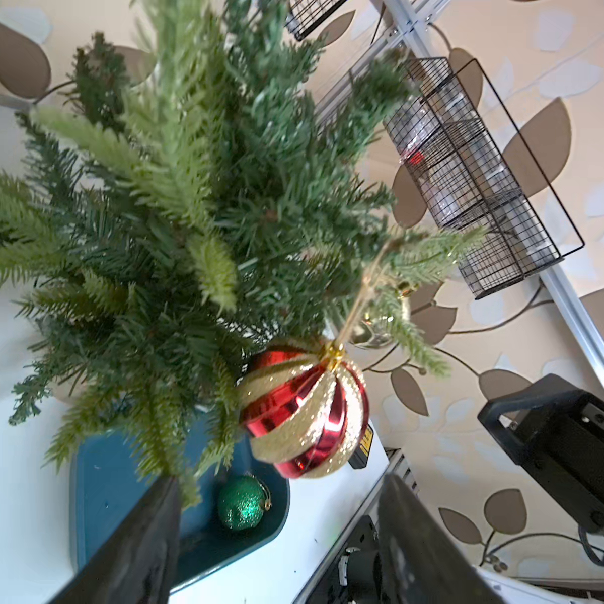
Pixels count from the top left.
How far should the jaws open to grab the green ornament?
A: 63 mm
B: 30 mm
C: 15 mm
A
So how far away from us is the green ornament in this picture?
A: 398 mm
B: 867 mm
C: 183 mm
A
